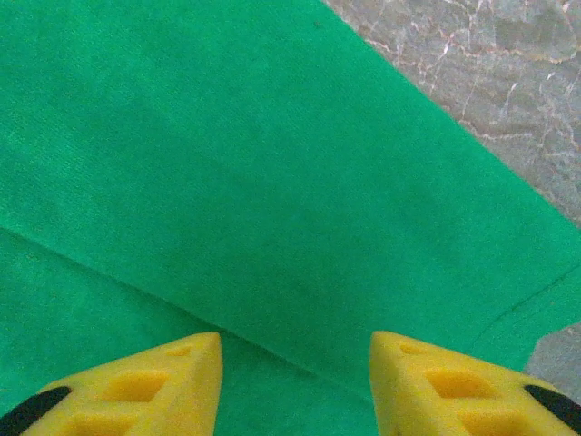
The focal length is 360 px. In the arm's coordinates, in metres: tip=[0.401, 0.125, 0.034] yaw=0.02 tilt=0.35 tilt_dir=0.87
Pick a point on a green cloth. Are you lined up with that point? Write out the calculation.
Green cloth: pixel (219, 165)
Going straight down, the gripper lands at: (284, 322)
Error right in the image ≈ -0.017 m
Error up in the image ≈ 0.047 m
Image right, in the arm's axes = (cos(yaw), sin(yaw)) = (cos(0.02), sin(0.02)) = (1.000, 0.020)
Image up, in the arm's axes = (-sin(yaw), cos(yaw)) = (-0.020, 1.000)
Move = error right × image right + error up × image up = -0.017 × (1.000, 0.020) + 0.047 × (-0.020, 1.000) = (-0.018, 0.047) m
New position = tip + move = (0.401, 0.125) + (-0.018, 0.047) = (0.383, 0.172) m
Distance to move = √((-0.018)² + 0.047²) = 0.050 m
Lined up (within 0.02 m)? 0.050 ≥ 0.02, so no
